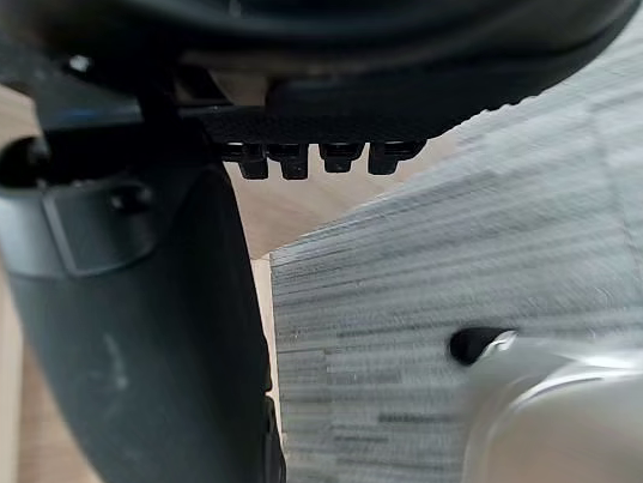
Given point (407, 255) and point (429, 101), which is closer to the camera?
point (429, 101)

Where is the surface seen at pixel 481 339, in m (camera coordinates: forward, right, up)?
(0.562, 0.250, -0.153)

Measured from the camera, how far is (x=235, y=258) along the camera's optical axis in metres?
0.064

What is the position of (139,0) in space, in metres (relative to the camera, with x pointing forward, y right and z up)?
(0.041, -0.020, 0.026)

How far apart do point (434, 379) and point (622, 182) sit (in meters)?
0.399

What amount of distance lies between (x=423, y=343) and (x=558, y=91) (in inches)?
17.92

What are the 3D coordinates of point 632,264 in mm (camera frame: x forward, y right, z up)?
(490, 423, -31)

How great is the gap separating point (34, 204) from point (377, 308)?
0.644 m

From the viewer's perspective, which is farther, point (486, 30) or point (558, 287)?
point (558, 287)

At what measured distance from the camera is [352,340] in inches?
26.54

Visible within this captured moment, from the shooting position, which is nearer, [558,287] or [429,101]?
[429,101]

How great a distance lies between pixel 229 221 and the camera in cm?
6.3

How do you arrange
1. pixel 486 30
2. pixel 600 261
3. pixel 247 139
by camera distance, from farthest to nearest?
pixel 600 261
pixel 247 139
pixel 486 30

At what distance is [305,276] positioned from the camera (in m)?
0.751

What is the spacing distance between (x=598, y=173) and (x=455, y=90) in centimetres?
60.9

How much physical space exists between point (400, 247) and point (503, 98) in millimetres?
601

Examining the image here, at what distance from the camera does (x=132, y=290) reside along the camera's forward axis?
0.158 ft

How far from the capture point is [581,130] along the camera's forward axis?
1.808 ft

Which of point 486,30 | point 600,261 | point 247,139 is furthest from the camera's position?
point 600,261

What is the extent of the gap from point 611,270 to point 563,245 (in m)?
0.066

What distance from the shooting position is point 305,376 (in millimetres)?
710

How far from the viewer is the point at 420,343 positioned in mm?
610

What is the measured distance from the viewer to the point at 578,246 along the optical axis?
524 mm
